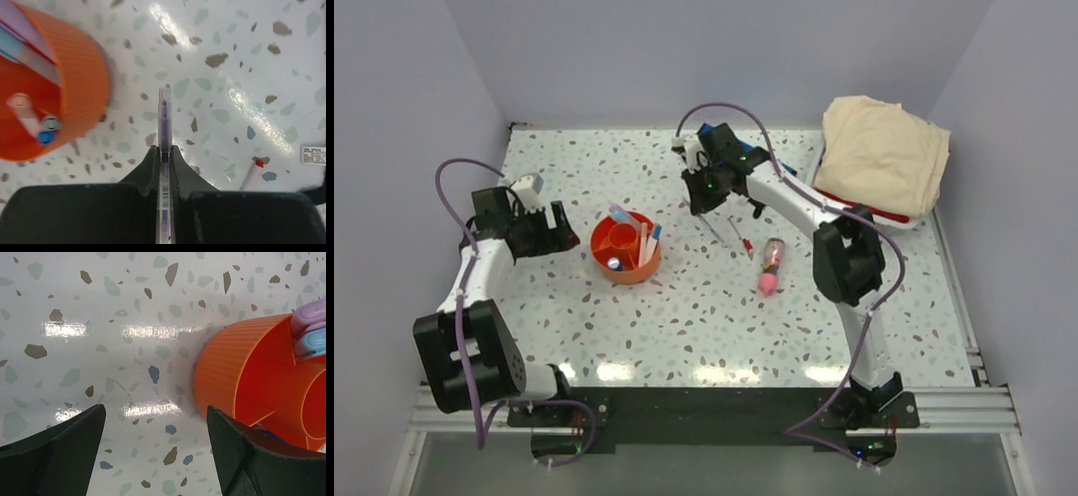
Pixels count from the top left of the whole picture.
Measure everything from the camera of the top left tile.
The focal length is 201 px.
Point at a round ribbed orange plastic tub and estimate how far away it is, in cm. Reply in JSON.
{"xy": [66, 91], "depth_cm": 16.4}
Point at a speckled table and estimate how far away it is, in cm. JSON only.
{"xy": [229, 76], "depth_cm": 22.3}
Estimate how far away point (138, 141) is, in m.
0.261
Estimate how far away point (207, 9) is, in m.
0.216
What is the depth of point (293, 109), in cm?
21.5
